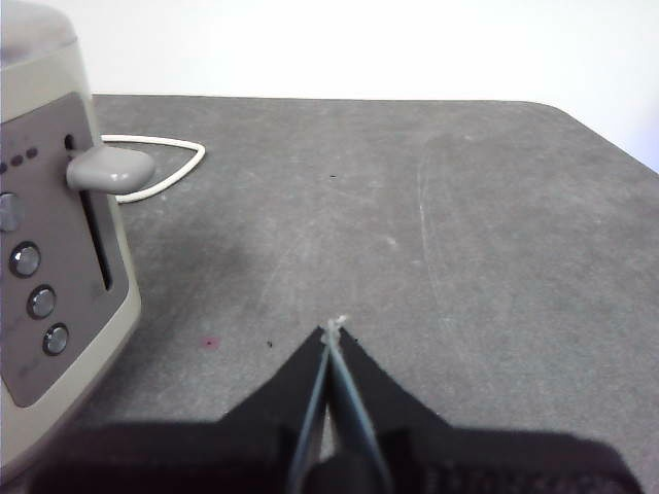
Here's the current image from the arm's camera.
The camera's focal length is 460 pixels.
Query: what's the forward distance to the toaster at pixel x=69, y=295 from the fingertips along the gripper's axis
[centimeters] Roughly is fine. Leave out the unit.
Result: 7
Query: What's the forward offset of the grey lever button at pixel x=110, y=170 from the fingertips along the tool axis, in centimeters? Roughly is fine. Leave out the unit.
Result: 8
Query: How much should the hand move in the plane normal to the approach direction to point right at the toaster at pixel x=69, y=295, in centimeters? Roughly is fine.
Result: left 12 and down 2
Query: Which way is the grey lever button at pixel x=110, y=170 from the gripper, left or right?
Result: left
